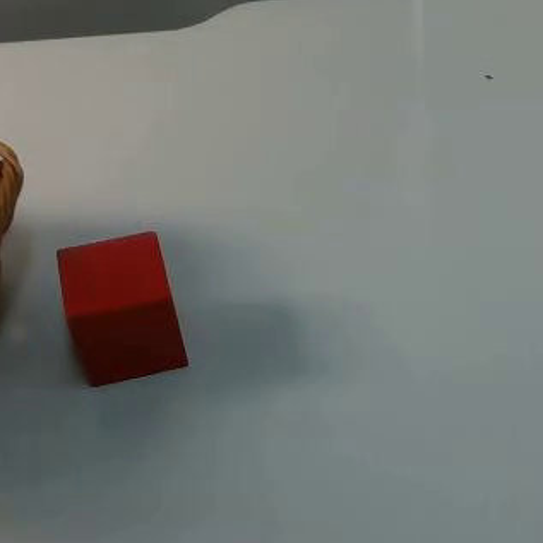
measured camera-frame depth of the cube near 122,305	48 centimetres
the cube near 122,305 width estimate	5 centimetres
